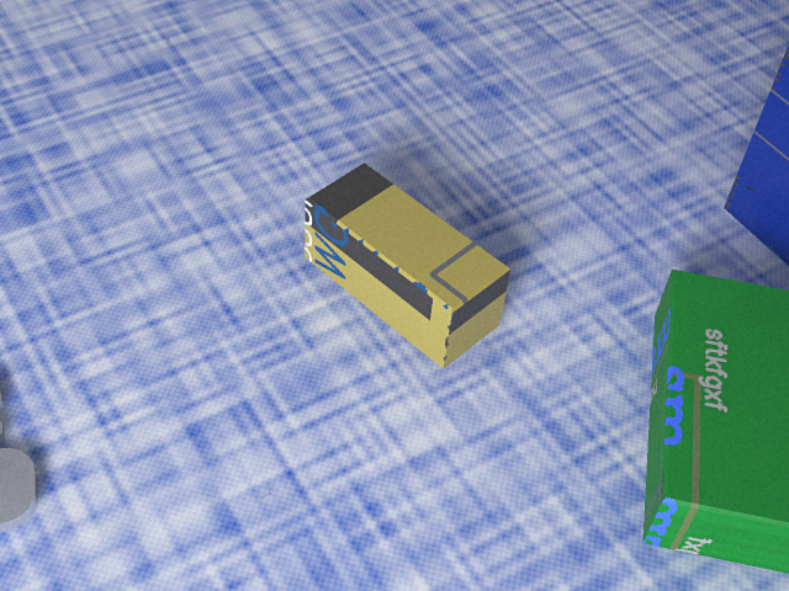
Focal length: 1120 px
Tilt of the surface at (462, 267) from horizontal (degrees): 0
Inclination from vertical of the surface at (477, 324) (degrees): 0
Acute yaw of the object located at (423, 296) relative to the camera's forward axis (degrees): 49
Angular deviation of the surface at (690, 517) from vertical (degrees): 0
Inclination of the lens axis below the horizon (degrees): 49
